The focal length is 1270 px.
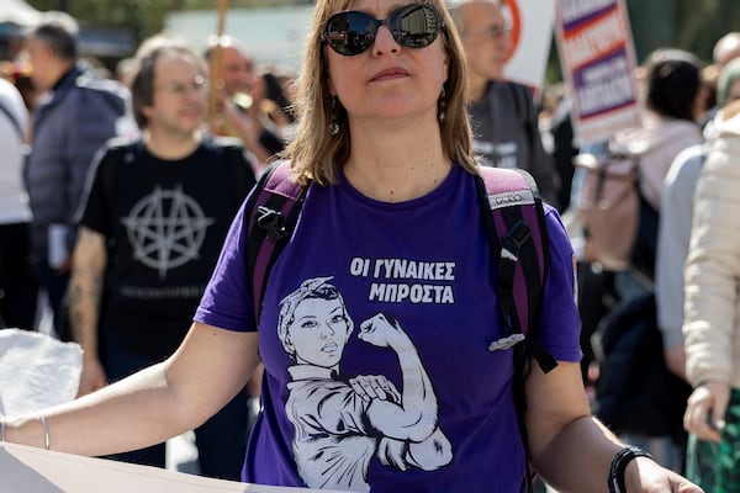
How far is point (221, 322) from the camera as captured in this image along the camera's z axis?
93.4 inches

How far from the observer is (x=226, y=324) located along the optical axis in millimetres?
2373

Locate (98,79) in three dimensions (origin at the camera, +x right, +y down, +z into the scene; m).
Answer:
(-1.59, -0.98, 7.39)

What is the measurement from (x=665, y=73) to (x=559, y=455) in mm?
4263

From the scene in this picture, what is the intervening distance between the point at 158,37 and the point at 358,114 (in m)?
3.26

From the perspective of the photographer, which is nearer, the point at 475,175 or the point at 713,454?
the point at 475,175

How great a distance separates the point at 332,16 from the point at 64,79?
5.06 m

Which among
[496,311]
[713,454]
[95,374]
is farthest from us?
[95,374]

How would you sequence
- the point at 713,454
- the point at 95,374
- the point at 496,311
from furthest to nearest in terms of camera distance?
1. the point at 95,374
2. the point at 713,454
3. the point at 496,311

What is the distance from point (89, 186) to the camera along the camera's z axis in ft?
16.0

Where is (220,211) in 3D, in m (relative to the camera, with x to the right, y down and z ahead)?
(-0.57, -0.13, 4.78)

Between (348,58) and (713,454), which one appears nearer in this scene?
(348,58)

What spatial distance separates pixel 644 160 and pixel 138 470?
401 centimetres

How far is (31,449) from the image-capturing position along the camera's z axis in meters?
2.18

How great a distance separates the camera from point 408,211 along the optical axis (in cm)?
229

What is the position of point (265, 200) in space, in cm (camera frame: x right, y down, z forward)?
(-19, -9, 237)

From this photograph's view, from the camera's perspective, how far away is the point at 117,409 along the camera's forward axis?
7.72ft

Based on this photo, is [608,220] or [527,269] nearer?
[527,269]

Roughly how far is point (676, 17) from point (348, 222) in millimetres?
30753

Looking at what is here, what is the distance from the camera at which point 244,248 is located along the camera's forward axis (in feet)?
7.72

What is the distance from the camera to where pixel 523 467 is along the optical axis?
90.4 inches

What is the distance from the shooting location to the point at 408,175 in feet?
7.71

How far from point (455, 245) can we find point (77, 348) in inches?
34.9
